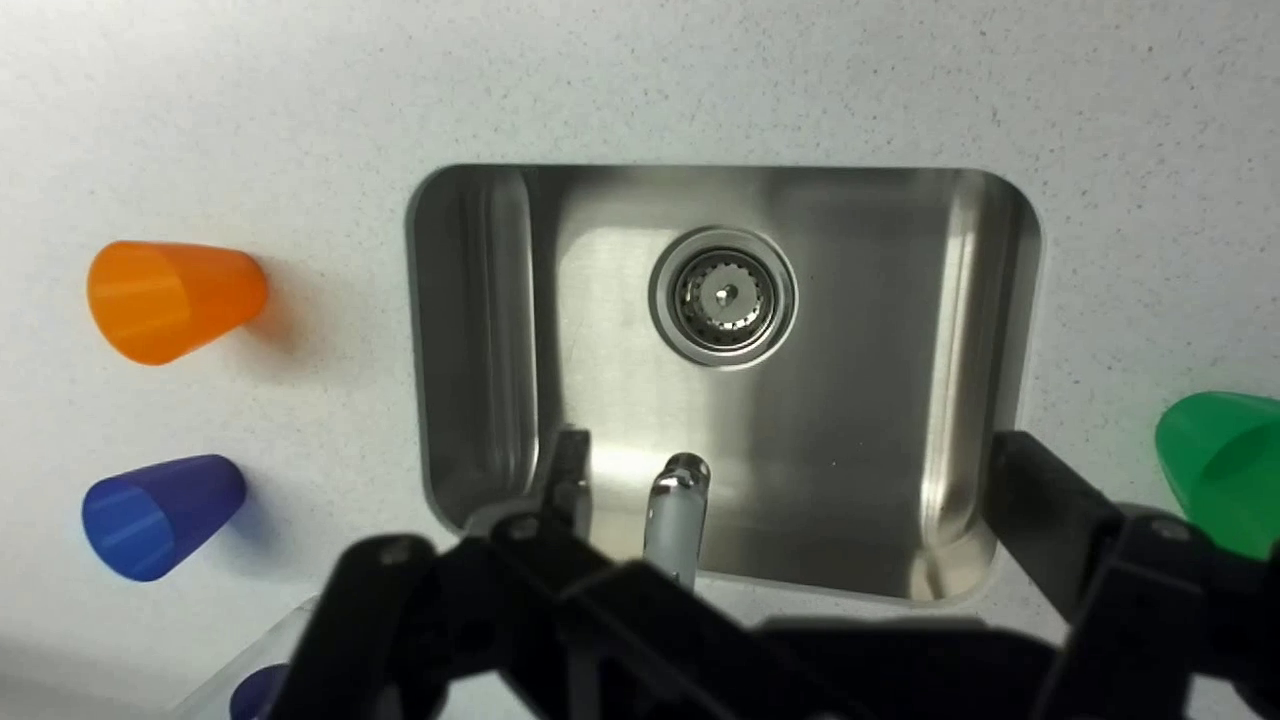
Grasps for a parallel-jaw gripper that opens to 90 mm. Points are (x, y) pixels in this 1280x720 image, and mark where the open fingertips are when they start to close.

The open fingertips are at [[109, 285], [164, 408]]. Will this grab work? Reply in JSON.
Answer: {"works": false, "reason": "slips"}

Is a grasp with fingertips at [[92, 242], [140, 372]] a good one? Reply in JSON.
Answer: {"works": false, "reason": "slips"}

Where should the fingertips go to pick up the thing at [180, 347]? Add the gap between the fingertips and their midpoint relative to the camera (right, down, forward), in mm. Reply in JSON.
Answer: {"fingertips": [[155, 227], [199, 362]], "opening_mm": 90, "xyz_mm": [-304, -43, 480]}

